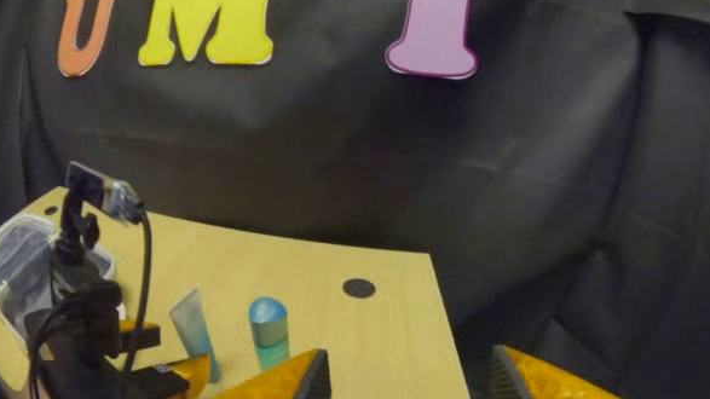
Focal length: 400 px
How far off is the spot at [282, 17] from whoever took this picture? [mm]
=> Its depth is about 678 mm.
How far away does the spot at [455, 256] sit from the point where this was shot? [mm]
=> It's 839 mm away.
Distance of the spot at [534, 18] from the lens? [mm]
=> 653 mm.
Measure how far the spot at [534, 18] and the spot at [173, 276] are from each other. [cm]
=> ~87.3 cm
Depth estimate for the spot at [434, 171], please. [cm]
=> Approximately 77.1 cm.
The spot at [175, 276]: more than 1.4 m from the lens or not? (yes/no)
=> No.
